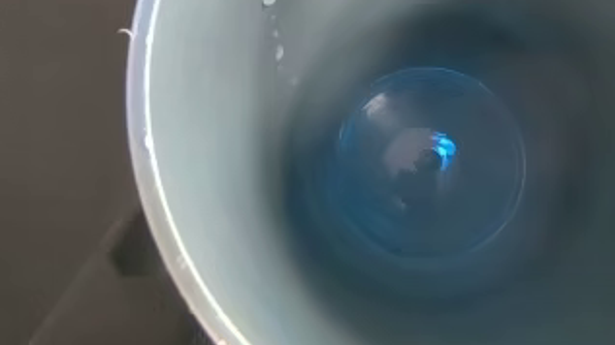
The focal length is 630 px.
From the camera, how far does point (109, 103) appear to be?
1.021 ft

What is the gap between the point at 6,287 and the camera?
293 millimetres

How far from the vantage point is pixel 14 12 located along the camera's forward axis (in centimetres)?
26.2

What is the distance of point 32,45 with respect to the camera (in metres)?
0.272

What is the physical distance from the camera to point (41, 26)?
273 millimetres

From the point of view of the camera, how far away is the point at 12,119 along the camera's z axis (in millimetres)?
274

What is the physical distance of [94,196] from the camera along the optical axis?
317 mm
